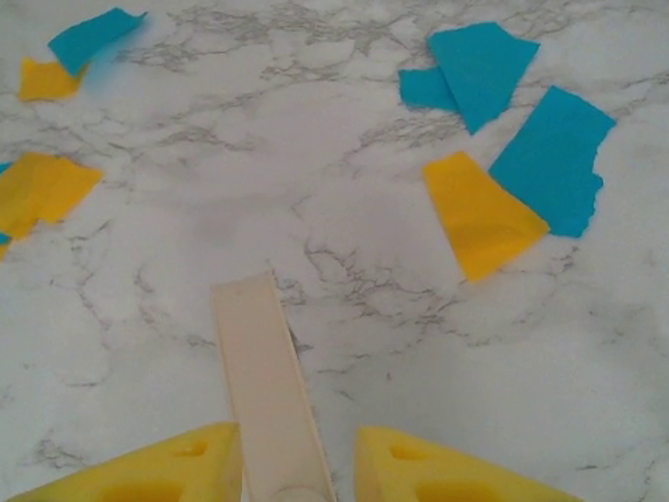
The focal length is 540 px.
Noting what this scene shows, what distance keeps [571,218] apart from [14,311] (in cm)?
32.7

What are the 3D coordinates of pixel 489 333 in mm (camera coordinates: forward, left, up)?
(283, -79, -42)

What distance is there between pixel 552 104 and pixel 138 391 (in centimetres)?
29.3

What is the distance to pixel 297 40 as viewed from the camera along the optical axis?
37.6cm

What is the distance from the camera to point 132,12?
1.322 feet

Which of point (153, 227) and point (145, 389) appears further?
point (153, 227)

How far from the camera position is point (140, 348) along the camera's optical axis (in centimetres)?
29.5

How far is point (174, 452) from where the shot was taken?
7.8 cm

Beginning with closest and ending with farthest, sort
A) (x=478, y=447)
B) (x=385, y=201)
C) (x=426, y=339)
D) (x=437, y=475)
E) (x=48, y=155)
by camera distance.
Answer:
(x=437, y=475) → (x=478, y=447) → (x=426, y=339) → (x=385, y=201) → (x=48, y=155)

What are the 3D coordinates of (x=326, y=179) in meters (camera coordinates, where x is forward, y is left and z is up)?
(0.328, 0.005, 0.043)

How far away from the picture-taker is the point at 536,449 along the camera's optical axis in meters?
0.26

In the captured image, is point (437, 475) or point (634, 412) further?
point (634, 412)

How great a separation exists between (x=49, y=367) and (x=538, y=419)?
0.26 meters

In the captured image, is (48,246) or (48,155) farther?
(48,155)

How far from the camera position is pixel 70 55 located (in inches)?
15.26

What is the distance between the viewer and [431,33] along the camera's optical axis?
14.43 inches

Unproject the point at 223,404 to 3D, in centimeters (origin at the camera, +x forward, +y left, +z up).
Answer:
(27.9, 5.8, -8.0)

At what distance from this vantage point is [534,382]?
0.27 m

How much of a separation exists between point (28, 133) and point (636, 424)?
0.41m

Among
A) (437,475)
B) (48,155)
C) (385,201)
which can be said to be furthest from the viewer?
(48,155)

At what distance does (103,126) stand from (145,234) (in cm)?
9.6

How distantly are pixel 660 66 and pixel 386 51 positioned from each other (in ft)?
0.55

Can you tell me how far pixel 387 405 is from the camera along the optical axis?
0.894ft
